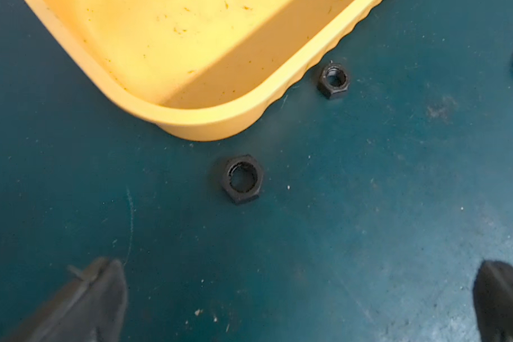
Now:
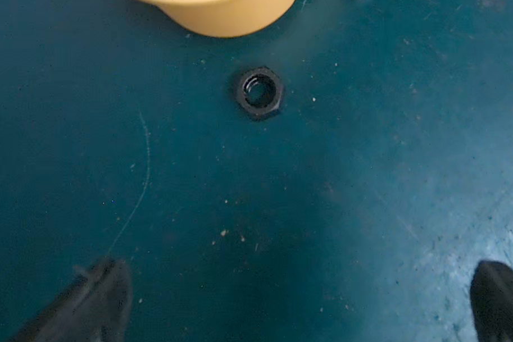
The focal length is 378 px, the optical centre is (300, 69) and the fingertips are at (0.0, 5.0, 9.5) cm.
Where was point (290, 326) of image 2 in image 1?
out of view
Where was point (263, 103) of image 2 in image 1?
[245, 188]
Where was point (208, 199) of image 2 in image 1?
[185, 278]
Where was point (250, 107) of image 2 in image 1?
[233, 191]
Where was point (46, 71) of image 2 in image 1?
[38, 144]
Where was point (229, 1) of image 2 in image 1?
[220, 122]
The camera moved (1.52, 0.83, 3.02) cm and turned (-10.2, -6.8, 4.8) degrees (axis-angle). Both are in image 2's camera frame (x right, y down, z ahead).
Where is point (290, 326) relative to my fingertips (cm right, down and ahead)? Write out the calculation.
Same point in image 1: out of view, so can't triangulate
Depth by eye ~ 15.2 cm
Right of the camera ~ -0.4 cm
Down from the camera ~ 9.7 cm
Offset = (right, down, depth) - fingertips = (-0.4, 9.7, 15.2) - (0.0, 5.0, 9.5) = (-0.4, 4.7, 5.7) cm
Between the fingers? no
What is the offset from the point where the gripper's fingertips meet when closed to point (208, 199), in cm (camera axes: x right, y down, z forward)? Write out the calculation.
Same point in image 1: (185, 278)
Lens distortion: small
With the camera's turn undone = (185, 278) rotated by (10.2, 6.8, -4.8) degrees = (253, 199)
Disparity in x = 253 - 208 = 45 px
Pixels from centre = 253 - 300 = -47 px
Depth = (focal length * move right - pixels from centre * move ahead) / disparity = (378 * 1.52 - (-47) * 3.02) / 45 = (574.56 - (-141.94)) / 45 = 716.5 / 45 = 15.9 cm
Right of the camera ~ -3.9 cm
Down from the camera ~ 5.1 cm
Offset = (right, down, depth) - fingertips = (-3.9, 5.1, 15.9) - (0.0, 5.0, 9.5) = (-3.9, 0.1, 6.4) cm
Between the fingers? no
